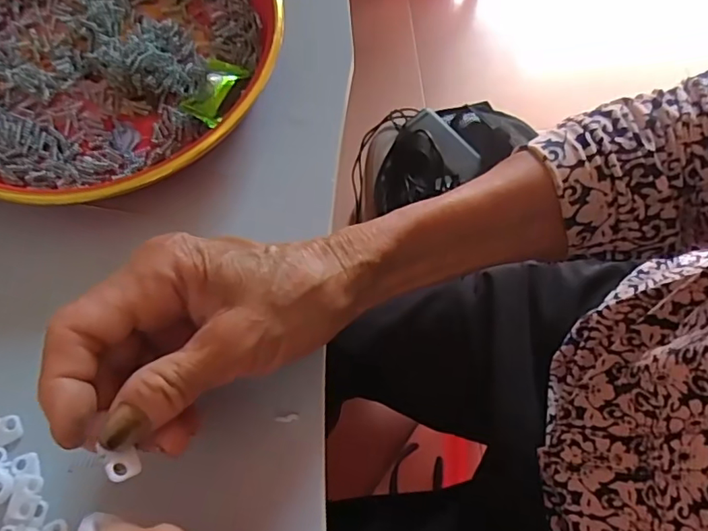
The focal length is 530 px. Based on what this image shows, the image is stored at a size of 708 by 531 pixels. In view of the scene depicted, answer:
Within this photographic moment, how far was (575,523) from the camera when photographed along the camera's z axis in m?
0.311

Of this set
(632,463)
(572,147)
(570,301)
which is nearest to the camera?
(572,147)

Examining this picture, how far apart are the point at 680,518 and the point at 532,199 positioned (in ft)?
0.564

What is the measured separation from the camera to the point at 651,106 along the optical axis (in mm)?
283

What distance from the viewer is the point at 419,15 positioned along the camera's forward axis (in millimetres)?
1437

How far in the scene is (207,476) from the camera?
0.827 feet

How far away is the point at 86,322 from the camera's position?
0.189 m

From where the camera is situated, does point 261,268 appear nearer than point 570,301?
Yes

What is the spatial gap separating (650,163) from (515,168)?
0.234 ft

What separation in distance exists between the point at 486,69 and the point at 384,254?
145.3cm

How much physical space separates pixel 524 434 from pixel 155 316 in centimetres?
35.8

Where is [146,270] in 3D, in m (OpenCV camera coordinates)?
(-0.078, 0.002, 0.199)

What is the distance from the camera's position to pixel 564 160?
0.272 m

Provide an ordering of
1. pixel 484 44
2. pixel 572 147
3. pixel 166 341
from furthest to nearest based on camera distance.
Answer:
pixel 484 44 → pixel 572 147 → pixel 166 341

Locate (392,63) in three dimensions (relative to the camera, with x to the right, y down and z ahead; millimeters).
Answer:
(98, -519, 1365)

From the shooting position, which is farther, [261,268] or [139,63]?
[139,63]

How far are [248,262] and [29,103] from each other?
20.9 cm

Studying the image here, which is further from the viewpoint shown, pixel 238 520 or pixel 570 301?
pixel 570 301

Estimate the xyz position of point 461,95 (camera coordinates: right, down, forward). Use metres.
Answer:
(0.299, -0.476, 1.488)

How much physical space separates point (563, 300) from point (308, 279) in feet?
0.894

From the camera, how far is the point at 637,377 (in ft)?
0.994

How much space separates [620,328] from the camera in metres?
0.359

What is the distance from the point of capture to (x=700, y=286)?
32.0 cm
